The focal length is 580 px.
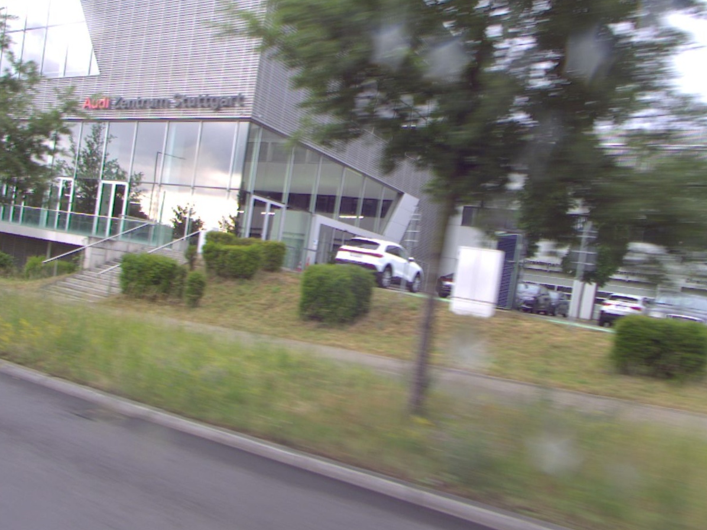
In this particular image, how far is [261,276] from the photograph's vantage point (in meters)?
19.6

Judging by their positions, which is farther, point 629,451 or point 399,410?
point 399,410

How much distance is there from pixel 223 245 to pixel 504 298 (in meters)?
9.31

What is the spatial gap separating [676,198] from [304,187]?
5271 cm

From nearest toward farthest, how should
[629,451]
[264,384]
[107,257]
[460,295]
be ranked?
1. [629,451]
2. [264,384]
3. [460,295]
4. [107,257]

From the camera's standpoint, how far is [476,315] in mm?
15542

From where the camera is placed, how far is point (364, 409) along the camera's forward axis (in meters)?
6.83

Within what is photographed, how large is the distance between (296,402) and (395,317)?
29.4 feet

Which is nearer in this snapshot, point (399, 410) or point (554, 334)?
point (399, 410)

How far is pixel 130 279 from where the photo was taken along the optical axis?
60.3ft

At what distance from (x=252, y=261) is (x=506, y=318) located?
818cm

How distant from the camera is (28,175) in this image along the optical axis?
46.9 feet

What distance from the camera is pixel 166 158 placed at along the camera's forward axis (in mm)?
31699

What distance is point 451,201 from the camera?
667 centimetres

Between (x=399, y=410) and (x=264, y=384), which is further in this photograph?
(x=264, y=384)

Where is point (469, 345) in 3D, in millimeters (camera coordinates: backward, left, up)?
(-13557, -2715, -1824)

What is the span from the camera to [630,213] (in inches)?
177

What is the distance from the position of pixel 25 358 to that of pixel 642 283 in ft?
26.5

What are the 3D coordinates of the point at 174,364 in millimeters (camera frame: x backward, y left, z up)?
(-7396, 2277, -1221)

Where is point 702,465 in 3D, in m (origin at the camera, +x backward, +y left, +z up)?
(-5.20, -3.22, -1.78)

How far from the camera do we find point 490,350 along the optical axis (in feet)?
43.1

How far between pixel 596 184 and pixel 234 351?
586 cm

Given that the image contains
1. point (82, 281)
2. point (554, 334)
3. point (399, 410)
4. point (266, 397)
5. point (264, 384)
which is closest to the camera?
point (399, 410)
